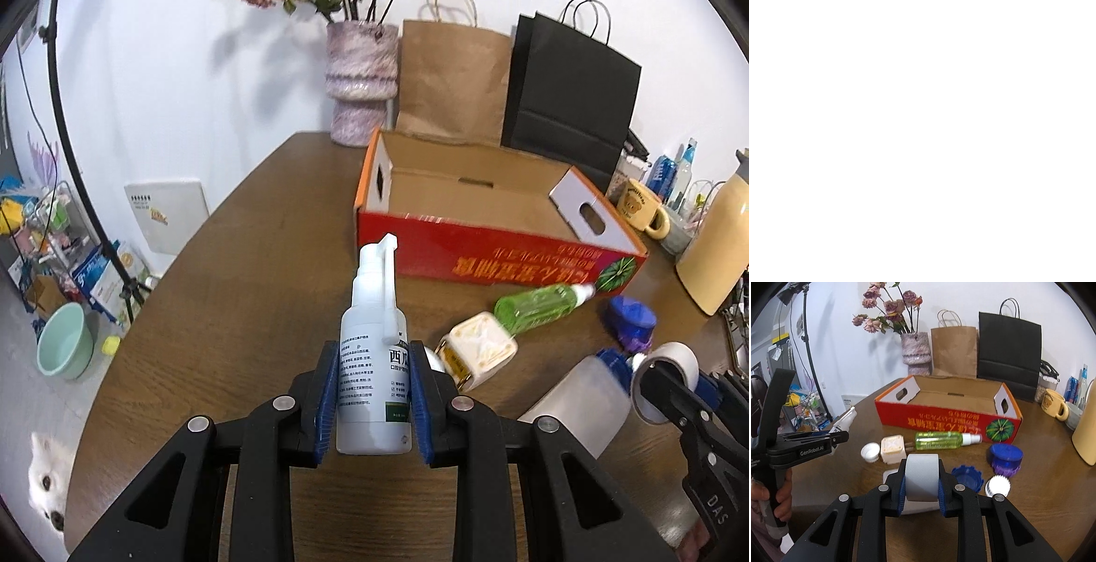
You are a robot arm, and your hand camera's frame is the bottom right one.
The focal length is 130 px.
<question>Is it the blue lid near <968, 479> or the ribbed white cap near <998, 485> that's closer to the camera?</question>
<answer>the ribbed white cap</answer>
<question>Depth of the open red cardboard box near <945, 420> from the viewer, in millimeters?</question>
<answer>259mm</answer>
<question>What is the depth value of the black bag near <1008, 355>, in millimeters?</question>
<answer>348mm</answer>
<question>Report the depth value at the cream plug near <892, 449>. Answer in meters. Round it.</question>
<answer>0.22m</answer>
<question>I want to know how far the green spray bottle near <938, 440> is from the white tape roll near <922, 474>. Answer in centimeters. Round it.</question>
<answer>15cm</answer>
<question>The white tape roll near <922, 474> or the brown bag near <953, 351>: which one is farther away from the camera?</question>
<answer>the brown bag</answer>
